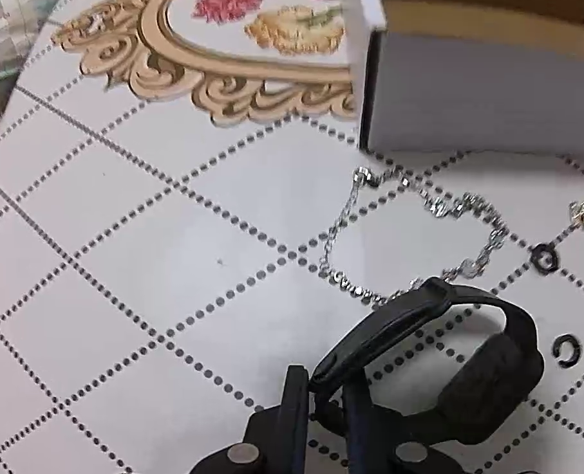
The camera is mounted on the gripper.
Input: Depth check: is the black wristwatch @ (437, 357) in front of the spot at (173, 47) from the camera's point of view?
Output: Yep.
Input: Depth check: is the spot at (188, 120) in front of the open white cardboard box @ (525, 106) from the camera's point of view?
Output: Nope.
Input: Depth check: is the spot at (451, 419) in front of the spot at (307, 158) from the camera's point of view?
Output: Yep.
Input: Estimate the camera's range to the spot at (387, 269). Give it in centimetres. Tell me briefly.
Output: The depth at the spot at (387, 269) is 15.2 cm.
Input: Guess how far the spot at (29, 395) is from the lens. Give it in centimetres. Tell me briefly.
Output: The spot at (29, 395) is at a depth of 14.9 cm.
